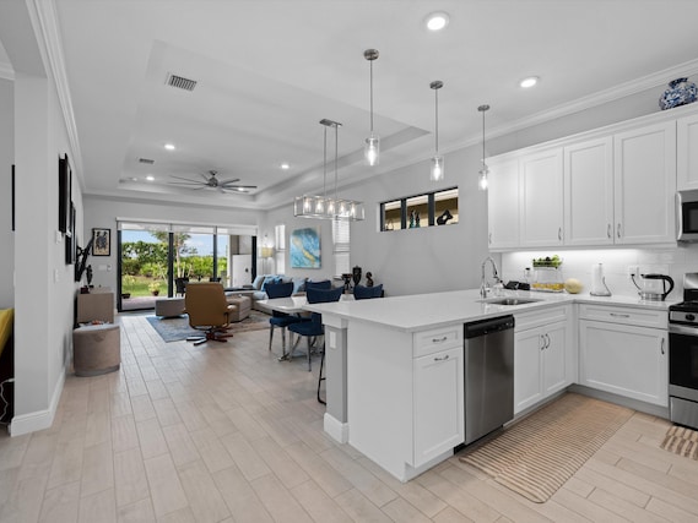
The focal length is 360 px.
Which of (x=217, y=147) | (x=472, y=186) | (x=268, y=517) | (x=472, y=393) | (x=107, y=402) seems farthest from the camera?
(x=217, y=147)

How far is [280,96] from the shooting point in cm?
392

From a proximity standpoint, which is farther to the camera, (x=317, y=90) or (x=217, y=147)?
(x=217, y=147)

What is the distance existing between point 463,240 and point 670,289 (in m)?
2.08

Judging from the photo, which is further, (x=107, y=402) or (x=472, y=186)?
(x=472, y=186)

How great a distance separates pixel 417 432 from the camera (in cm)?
202

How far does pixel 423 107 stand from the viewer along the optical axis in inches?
150

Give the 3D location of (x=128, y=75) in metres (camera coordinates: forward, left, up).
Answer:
(3.00, 1.87, 1.58)

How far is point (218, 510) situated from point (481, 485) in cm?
143

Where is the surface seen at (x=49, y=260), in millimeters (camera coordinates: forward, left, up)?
(2694, 2293, 10)

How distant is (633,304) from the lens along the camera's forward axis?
2986mm

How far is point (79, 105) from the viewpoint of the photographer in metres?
3.51

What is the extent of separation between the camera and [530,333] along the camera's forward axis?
2.84 m

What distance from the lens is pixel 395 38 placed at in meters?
2.67

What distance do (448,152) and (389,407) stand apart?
3784 mm

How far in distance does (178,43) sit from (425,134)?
3.02 m

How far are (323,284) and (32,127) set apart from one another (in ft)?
11.7

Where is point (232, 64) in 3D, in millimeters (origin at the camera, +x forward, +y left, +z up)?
(2901, 951, 1609)

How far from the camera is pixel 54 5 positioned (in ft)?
7.24

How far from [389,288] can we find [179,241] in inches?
240

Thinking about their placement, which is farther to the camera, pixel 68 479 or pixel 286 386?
pixel 286 386

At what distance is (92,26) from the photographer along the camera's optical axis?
2.39 m

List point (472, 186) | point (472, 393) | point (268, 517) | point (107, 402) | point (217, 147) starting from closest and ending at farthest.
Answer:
point (268, 517) → point (472, 393) → point (107, 402) → point (472, 186) → point (217, 147)
